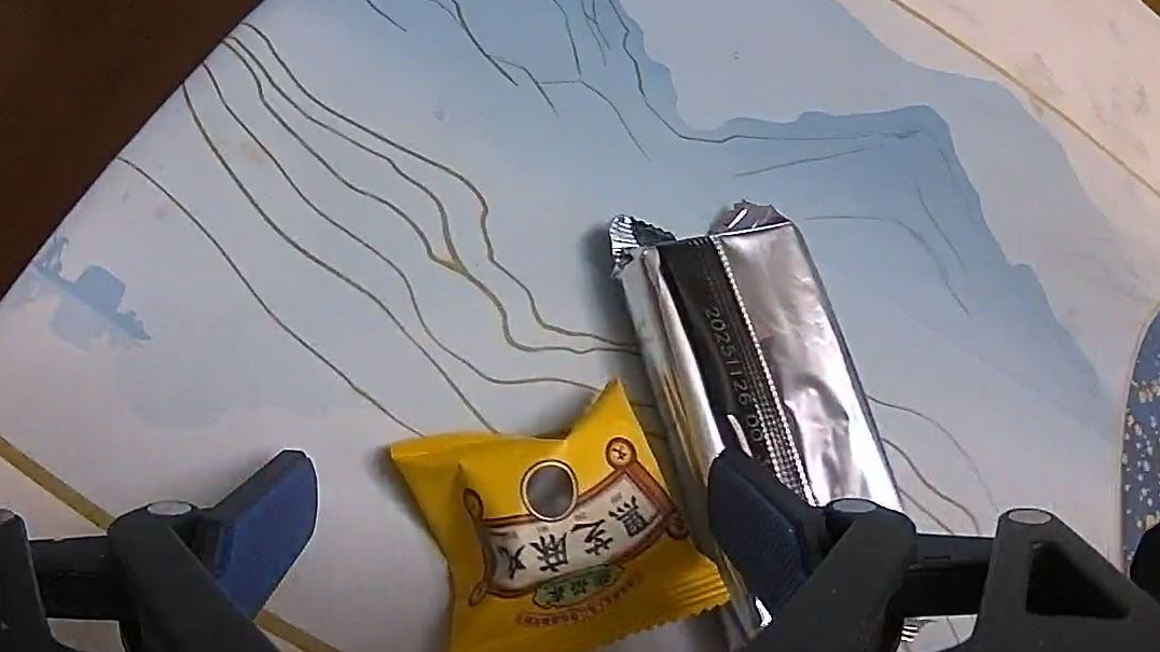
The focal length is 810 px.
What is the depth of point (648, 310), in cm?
18.2
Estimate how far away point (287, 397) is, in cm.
17.1
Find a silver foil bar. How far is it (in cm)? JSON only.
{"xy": [759, 374], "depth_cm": 17.3}
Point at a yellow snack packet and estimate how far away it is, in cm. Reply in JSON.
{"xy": [562, 551], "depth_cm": 14.6}
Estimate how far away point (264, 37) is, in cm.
21.2
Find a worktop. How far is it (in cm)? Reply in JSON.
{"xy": [739, 72], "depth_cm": 24.6}
